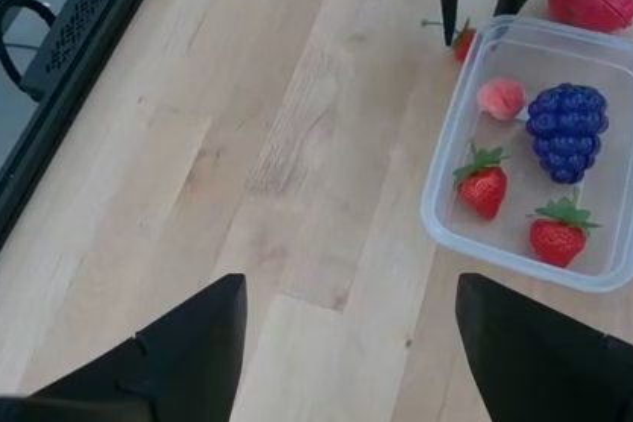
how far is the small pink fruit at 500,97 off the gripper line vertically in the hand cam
Up by 1.6 cm.
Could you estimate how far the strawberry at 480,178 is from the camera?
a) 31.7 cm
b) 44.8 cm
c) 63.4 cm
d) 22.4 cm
a
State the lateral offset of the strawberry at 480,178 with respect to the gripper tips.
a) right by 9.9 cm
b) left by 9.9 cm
a
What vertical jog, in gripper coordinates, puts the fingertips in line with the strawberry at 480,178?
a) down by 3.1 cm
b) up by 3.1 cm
a
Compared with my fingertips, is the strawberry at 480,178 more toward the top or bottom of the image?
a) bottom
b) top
b
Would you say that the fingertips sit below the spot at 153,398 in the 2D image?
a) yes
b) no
b
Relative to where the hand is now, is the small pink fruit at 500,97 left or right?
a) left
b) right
b
